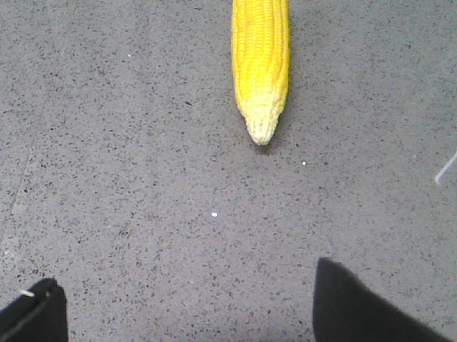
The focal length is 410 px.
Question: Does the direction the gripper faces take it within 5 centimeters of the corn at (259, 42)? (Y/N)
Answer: N

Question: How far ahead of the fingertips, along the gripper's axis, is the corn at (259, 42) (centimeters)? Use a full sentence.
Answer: Measured along the approach axis, the fingertips are short of the corn at (259, 42) by 26.0 centimeters.

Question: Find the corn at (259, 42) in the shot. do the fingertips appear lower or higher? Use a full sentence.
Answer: In the shot, the fingertips appear lower than the corn at (259, 42).

